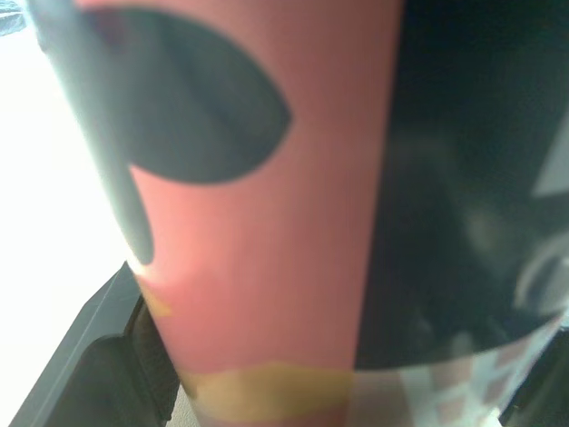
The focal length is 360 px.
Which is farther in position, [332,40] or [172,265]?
[172,265]

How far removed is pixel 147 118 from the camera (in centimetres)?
5.0

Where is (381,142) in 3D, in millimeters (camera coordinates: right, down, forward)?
(12, -9, 44)

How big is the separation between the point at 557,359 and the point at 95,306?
8.3cm

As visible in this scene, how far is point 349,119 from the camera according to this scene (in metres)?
0.043

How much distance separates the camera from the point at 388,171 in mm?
46

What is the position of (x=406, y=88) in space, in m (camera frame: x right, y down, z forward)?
(0.014, -0.014, 0.041)

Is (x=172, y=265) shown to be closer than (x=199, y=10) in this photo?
No

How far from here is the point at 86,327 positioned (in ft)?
0.199

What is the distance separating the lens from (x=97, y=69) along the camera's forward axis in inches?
1.91

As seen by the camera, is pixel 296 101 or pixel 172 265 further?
pixel 172 265

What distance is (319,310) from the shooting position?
2.39 inches

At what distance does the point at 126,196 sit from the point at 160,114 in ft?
0.063

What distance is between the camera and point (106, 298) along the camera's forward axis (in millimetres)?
66

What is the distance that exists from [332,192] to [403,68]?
17 mm

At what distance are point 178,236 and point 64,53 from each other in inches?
1.23

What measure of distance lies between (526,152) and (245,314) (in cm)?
5.0

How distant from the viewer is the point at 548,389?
0.208 feet

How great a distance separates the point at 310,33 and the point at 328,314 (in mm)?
43

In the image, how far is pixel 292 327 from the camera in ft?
0.210

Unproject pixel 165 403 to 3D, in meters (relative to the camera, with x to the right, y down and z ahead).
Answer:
(-0.023, 0.037, 0.069)
